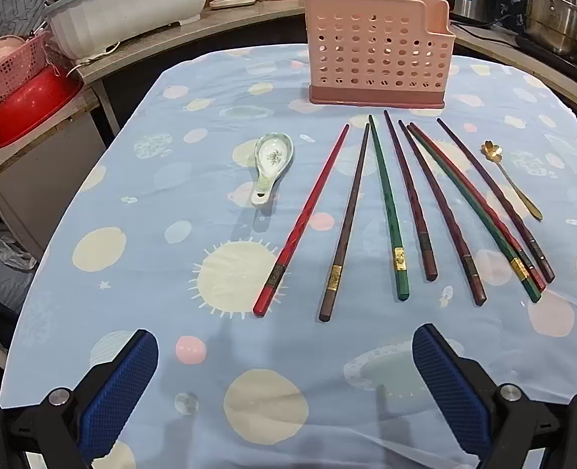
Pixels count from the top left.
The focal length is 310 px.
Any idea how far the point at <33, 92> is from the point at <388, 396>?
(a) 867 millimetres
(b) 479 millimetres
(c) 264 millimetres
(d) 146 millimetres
(a) 867 millimetres
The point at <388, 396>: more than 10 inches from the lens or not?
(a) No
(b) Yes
(a) No
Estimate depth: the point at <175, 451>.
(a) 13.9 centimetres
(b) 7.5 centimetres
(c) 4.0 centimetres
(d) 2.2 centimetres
(a) 13.9 centimetres
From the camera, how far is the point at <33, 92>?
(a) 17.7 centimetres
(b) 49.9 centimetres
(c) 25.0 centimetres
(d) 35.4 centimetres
(b) 49.9 centimetres
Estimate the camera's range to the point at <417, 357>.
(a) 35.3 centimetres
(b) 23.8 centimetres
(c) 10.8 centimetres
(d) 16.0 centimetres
(c) 10.8 centimetres
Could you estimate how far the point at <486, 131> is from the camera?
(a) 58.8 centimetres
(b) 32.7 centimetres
(b) 32.7 centimetres
